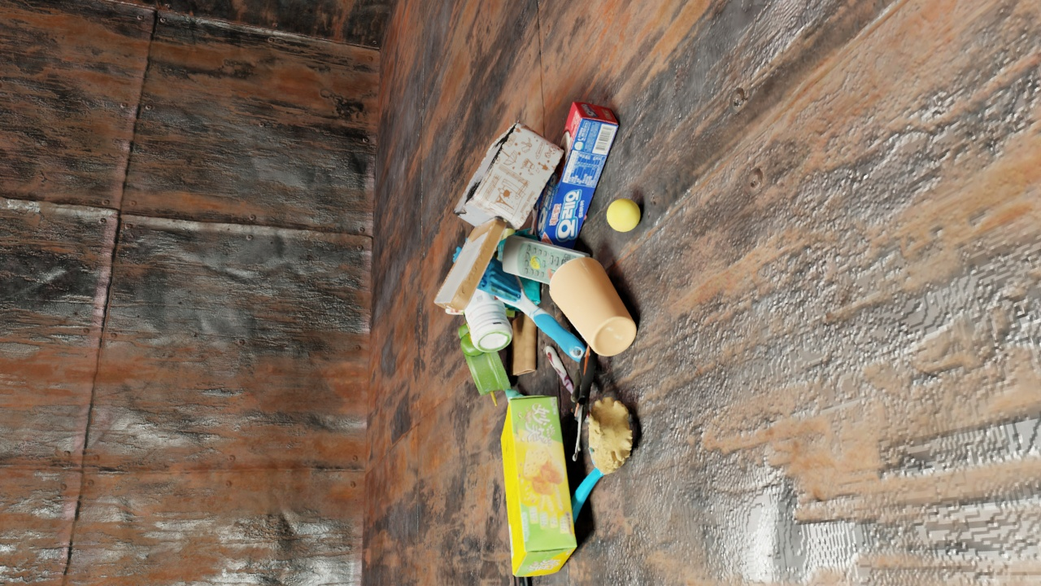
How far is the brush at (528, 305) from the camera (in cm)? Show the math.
Edges: (483, 274), (585, 349)
Actual size across the line of sight: about 18.9 cm
Apparent size = sqrt((585 - 483)^2 + (349 - 274)^2) = 127 px
Focal length: about 750 px
Distance = focal length * actual size / apparent size = 750 * 18.9 / 127 = 111.6 cm
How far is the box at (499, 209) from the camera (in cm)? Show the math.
Edges: (538, 134), (437, 306)
Actual size across the line of sight: about 28.1 cm
Apparent size = sqrt((538 - 437)^2 + (306 - 134)^2) = 199 px
Distance = focal length * actual size / apparent size = 750 * 28.1 / 199 = 105.9 cm
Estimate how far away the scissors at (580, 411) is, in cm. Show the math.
Edges: (593, 350), (572, 459)
Actual size across the line of sight: about 13.5 cm
Apparent size = sqrt((593 - 572)^2 + (459 - 350)^2) = 111 px
Distance = focal length * actual size / apparent size = 750 * 13.5 / 111 = 91.2 cm
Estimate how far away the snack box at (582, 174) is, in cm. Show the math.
Edges: (598, 105), (552, 244)
Actual size across the line of sight: about 20.6 cm
Apparent size = sqrt((598 - 552)^2 + (244 - 105)^2) = 146 px
Distance = focal length * actual size / apparent size = 750 * 20.6 / 146 = 105.8 cm
